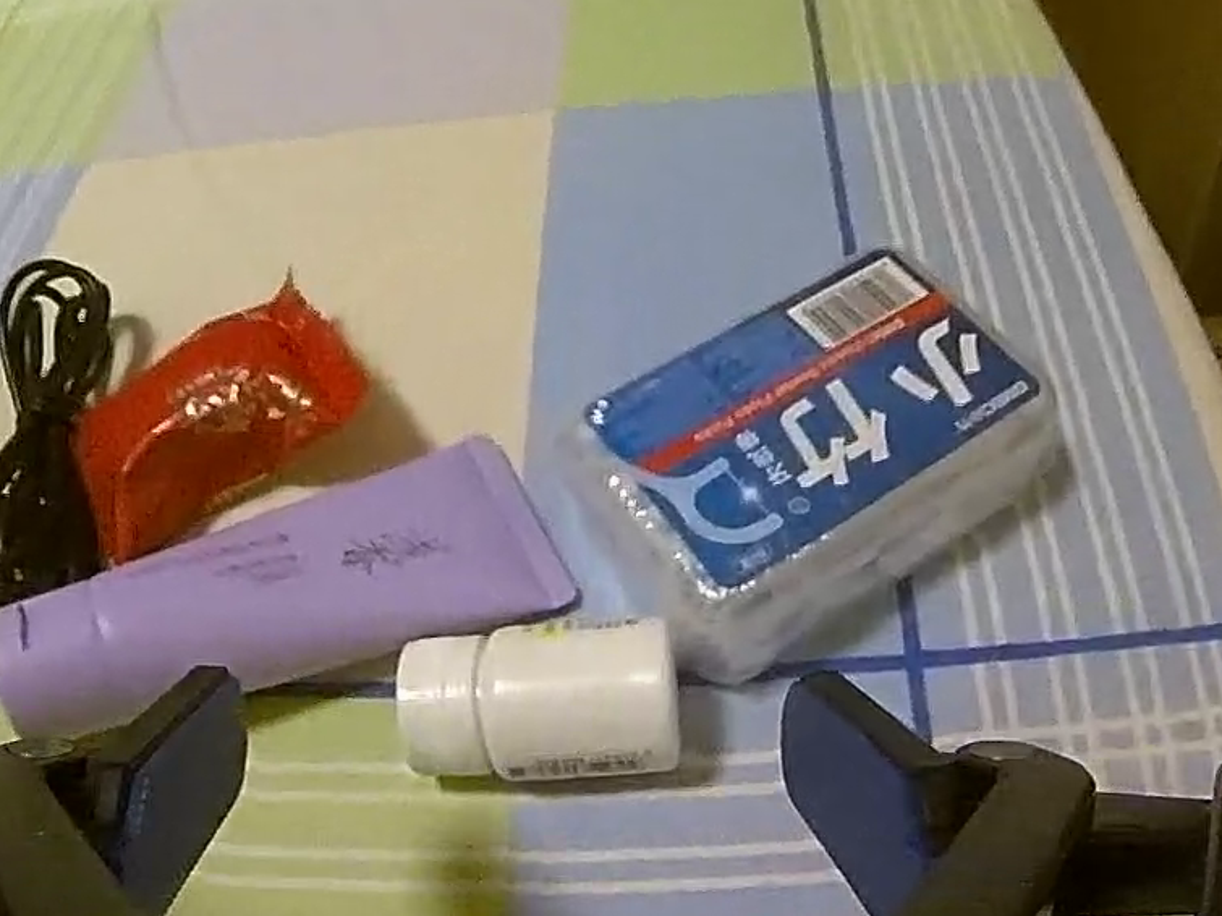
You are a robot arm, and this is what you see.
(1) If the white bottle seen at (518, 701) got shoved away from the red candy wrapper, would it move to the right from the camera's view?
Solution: yes
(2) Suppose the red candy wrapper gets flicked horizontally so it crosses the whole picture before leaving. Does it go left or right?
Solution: right
